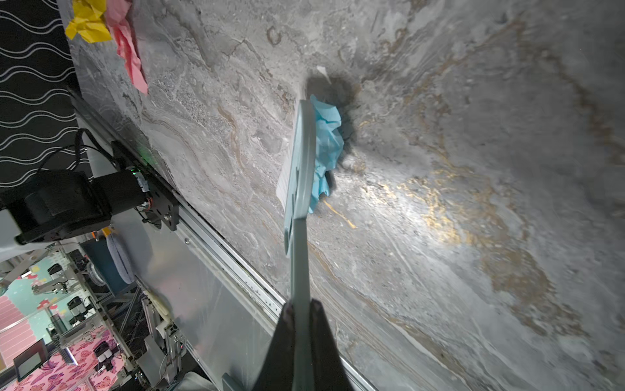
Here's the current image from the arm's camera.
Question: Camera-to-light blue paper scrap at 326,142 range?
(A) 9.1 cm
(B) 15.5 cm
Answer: B

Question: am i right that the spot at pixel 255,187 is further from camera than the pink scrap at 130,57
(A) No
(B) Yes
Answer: A

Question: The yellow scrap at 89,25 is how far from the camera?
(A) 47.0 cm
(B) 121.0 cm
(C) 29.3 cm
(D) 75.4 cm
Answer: C

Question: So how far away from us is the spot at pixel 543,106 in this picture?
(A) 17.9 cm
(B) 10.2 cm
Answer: B

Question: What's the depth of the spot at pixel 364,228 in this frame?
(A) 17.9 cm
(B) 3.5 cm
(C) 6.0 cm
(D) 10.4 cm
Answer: A

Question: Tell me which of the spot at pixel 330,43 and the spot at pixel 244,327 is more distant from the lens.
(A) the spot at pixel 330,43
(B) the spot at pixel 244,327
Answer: B

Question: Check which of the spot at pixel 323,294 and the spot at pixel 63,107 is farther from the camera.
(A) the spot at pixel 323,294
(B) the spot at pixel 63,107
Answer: B

